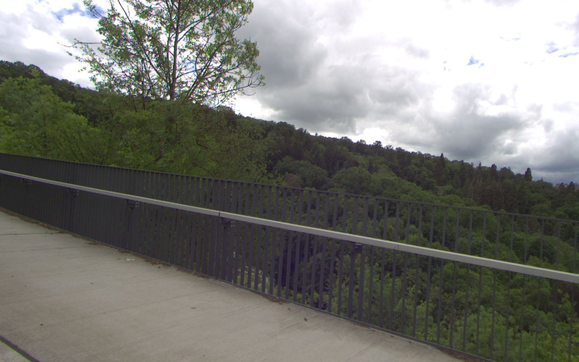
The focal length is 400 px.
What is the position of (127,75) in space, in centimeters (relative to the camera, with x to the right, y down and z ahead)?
(-448, -280, 1186)

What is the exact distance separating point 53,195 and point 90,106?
174 inches

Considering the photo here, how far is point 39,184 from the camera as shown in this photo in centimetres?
897

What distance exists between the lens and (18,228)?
7.92 m

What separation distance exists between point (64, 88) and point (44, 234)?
20.5ft

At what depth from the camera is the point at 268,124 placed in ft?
41.1

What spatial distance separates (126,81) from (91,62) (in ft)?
3.54

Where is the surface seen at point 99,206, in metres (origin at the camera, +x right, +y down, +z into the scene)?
(-3.29, 0.44, 7.35)

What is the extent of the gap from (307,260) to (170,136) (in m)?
5.49

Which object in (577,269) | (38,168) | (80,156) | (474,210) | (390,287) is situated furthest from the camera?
(390,287)

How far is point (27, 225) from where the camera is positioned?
843 cm

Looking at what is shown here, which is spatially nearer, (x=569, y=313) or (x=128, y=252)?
(x=128, y=252)

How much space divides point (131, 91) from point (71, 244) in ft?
19.0

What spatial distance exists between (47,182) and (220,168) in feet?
16.2

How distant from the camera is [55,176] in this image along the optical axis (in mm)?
8522

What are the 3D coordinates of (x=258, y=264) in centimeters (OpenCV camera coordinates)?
(-104, 282, 1408)

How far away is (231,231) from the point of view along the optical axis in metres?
5.39

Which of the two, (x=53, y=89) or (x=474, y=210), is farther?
(x=53, y=89)

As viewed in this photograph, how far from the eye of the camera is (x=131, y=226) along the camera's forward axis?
6.70 m

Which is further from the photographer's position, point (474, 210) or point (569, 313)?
point (569, 313)

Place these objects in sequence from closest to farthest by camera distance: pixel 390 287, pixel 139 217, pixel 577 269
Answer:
pixel 577 269 → pixel 139 217 → pixel 390 287

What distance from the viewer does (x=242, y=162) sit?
12566 millimetres

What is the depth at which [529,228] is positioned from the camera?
321cm
